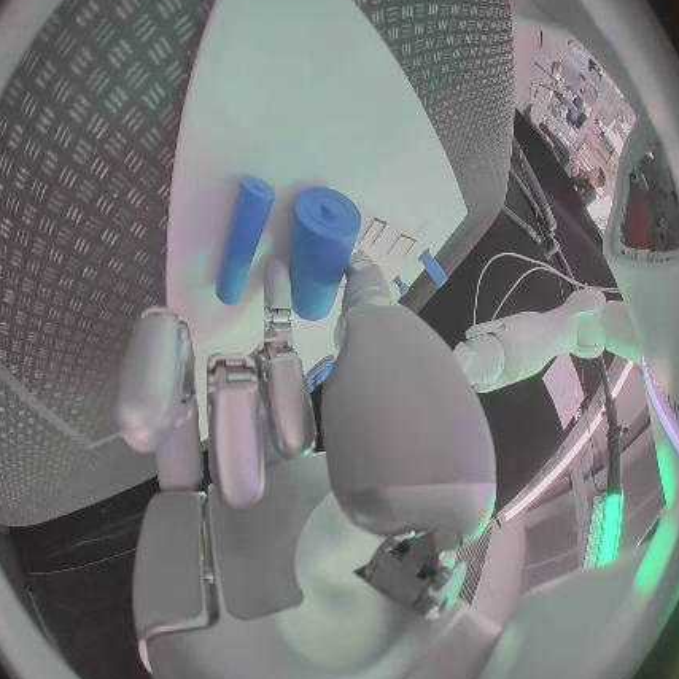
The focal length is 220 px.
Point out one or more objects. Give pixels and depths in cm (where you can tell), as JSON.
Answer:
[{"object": "slim blue cylinder", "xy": [244, 239], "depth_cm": 7.6}, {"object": "thicker blue cylinder", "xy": [322, 253]}]

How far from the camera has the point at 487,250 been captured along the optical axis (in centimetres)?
66.9

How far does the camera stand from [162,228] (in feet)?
0.21

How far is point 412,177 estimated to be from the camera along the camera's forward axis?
0.469 feet

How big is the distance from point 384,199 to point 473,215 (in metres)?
0.32

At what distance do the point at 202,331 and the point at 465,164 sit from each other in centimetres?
27.5

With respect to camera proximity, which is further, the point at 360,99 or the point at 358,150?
the point at 358,150

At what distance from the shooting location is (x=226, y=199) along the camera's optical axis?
72 millimetres

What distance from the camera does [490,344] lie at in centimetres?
35.3

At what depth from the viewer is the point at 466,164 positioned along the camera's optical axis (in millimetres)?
185

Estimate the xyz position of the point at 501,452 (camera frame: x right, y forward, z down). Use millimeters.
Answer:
(824, 869, 456)

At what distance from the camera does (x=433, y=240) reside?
278 millimetres

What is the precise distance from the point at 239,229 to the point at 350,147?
0.07 m

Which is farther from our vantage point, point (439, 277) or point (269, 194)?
point (439, 277)

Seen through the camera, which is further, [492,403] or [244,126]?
[492,403]

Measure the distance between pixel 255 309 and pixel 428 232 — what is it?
0.720ft

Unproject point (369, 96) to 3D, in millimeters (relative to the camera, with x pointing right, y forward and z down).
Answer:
(16, 75, -90)

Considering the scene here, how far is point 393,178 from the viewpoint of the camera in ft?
0.43
